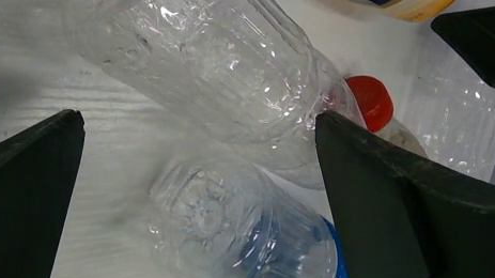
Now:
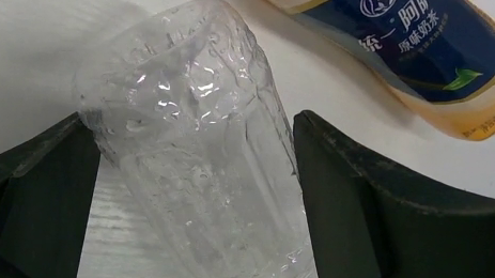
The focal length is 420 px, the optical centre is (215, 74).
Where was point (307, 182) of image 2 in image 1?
on the gripper
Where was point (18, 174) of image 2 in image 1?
on the gripper
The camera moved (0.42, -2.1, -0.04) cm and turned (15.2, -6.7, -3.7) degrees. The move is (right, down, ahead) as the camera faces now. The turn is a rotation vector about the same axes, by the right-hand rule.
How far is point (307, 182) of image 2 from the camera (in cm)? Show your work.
In image 1: it moves with the camera, so can't triangulate
Estimated depth ≈ 13.4 cm
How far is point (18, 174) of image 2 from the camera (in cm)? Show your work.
In image 1: it moves with the camera, so can't triangulate
Estimated depth ≈ 8.9 cm
